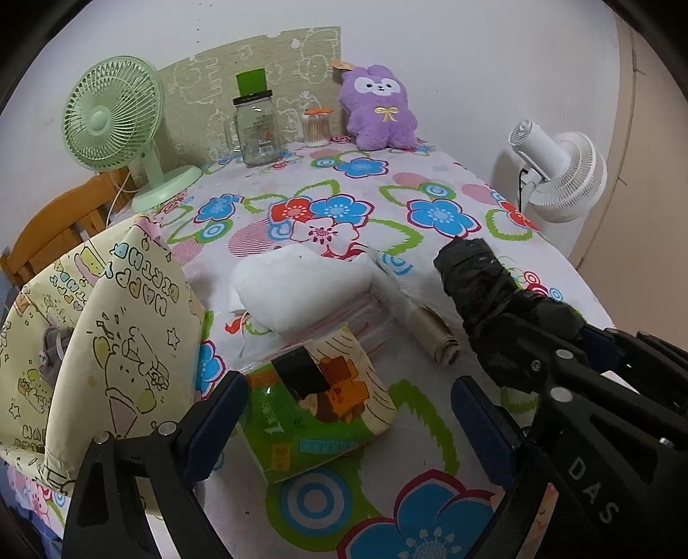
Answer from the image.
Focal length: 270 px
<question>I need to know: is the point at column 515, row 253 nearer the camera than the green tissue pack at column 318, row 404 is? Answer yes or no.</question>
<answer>no</answer>
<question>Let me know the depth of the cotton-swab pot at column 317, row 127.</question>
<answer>about 44.0 cm</answer>
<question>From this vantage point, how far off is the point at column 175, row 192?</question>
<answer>about 39.1 cm</answer>
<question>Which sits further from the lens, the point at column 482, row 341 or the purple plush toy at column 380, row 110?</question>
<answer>the purple plush toy at column 380, row 110</answer>
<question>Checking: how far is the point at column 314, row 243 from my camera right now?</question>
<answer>about 24.1 cm</answer>
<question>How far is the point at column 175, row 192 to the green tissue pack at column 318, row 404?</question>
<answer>about 48.3 cm</answer>
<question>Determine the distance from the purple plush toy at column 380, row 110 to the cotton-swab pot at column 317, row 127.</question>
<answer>about 13.0 cm</answer>
